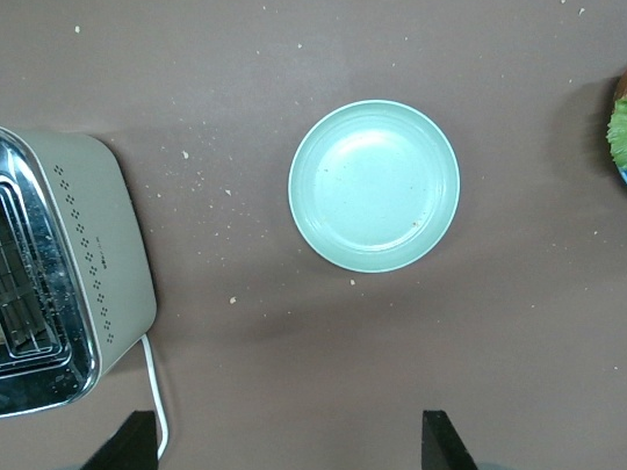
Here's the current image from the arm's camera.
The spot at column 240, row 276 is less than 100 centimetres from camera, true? Yes
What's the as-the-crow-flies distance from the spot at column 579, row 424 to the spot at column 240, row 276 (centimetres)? 50.5 centimetres
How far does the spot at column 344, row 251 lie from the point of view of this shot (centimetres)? 54.6 centimetres
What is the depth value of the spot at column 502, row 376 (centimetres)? 58.8 centimetres
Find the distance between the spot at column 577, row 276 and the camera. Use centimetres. 56.7 centimetres
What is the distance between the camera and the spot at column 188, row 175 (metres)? 0.538 metres
